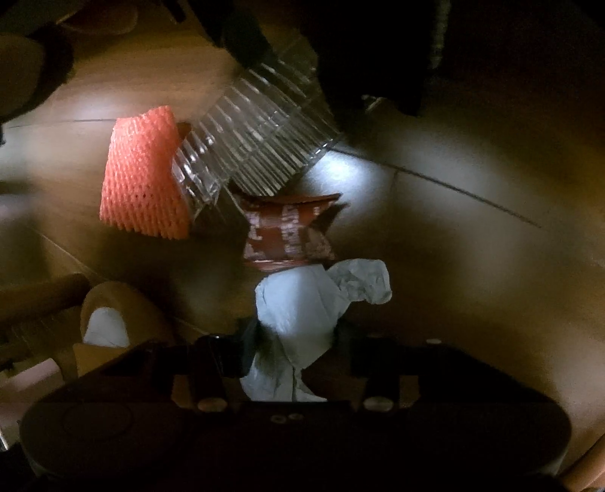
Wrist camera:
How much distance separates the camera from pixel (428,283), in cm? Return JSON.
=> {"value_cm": 15.9}
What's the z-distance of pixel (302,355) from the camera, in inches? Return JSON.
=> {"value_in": 4.9}
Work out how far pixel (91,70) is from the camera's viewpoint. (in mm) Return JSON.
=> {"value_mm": 189}
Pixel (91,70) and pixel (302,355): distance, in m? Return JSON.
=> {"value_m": 0.341}
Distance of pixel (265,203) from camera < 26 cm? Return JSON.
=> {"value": true}
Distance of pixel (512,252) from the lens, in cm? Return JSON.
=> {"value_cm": 14.2}
